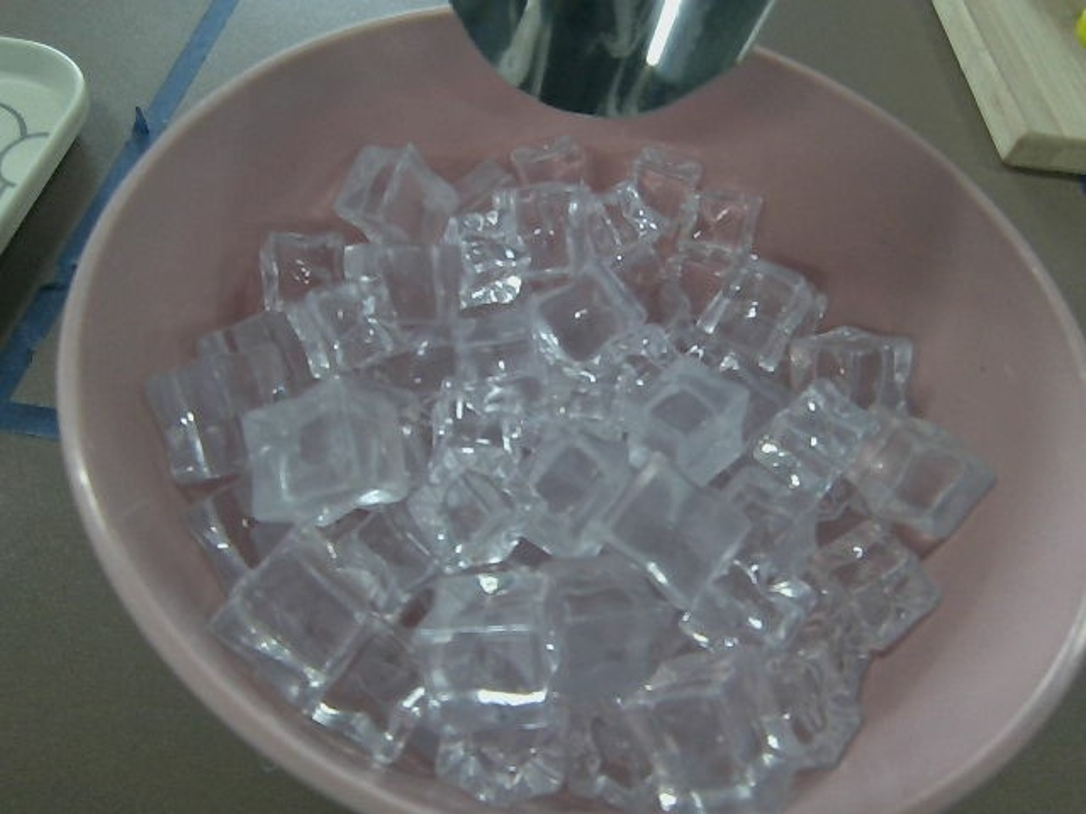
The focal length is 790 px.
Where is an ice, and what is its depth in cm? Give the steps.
Position in the image: (394, 195)
Endpoints: (353, 163), (441, 232)
Apparent size = √((441 − 353)² + (232 − 163)²) = 112 px
True size ≈ 2.9 cm
Distance = focal length × true size ÷ apparent size = 790 × 2.9 ÷ 112 = 20.5 cm
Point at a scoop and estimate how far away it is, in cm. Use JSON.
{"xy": [601, 58], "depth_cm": 15.4}
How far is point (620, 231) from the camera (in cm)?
21.8
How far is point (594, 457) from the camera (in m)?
0.176
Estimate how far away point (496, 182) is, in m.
0.223
